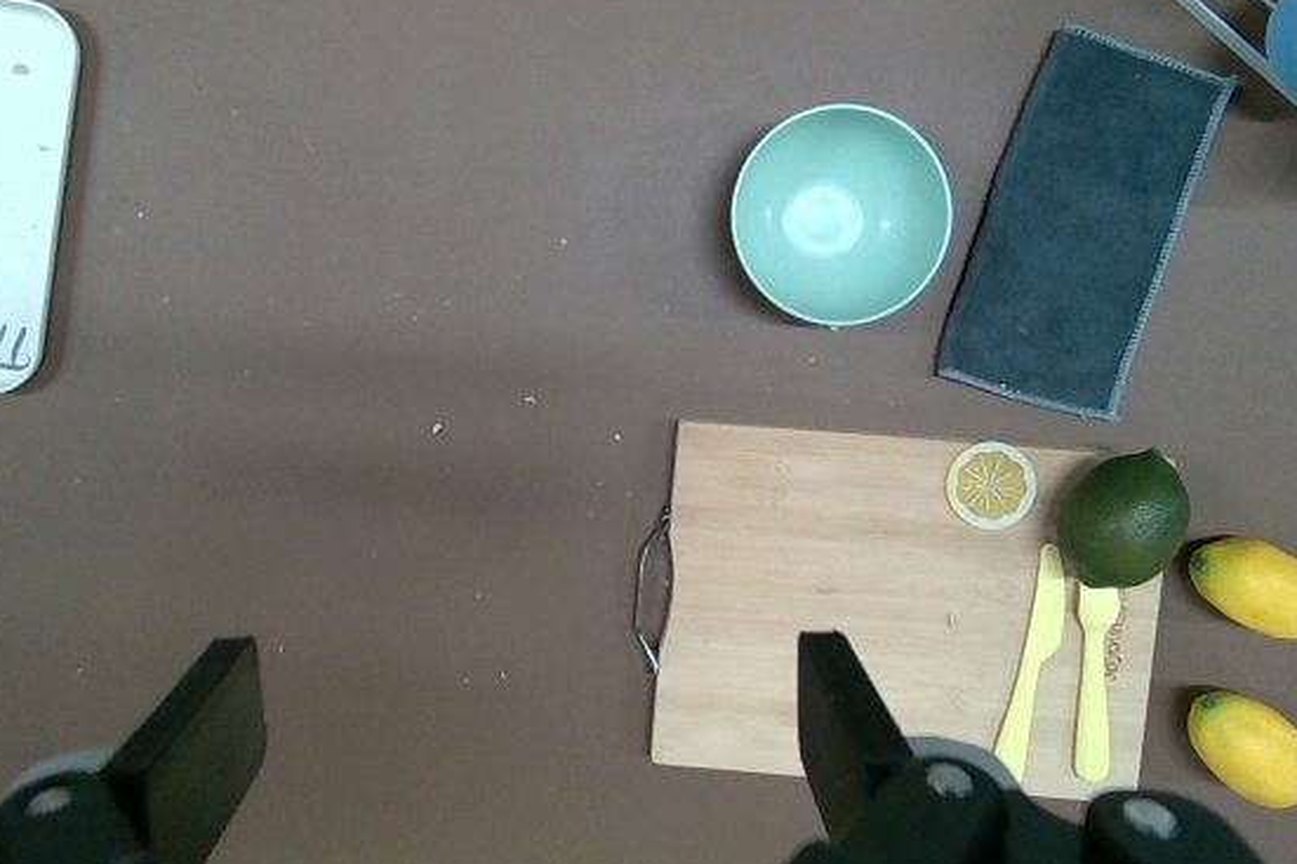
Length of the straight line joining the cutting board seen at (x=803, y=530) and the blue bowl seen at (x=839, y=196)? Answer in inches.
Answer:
8.6 inches
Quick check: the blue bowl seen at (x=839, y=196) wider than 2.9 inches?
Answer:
yep
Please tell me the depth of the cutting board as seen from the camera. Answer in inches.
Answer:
23.6 inches
